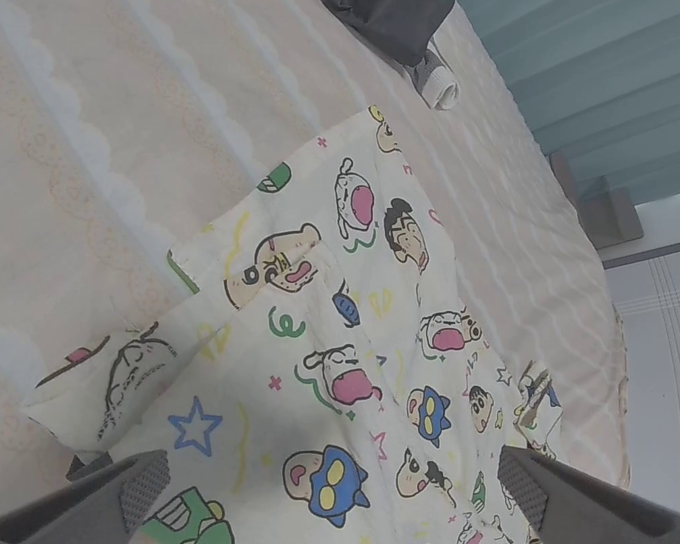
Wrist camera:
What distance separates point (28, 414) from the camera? Looking through the camera, point (28, 414) is about 9.5 cm away.
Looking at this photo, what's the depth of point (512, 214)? The distance between the lens and point (512, 214) is 55.7 cm.
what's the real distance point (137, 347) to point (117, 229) distance from point (137, 347) to point (117, 229) is roughly 5.5 cm
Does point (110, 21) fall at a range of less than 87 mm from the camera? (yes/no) no
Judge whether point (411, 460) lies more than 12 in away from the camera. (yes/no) no
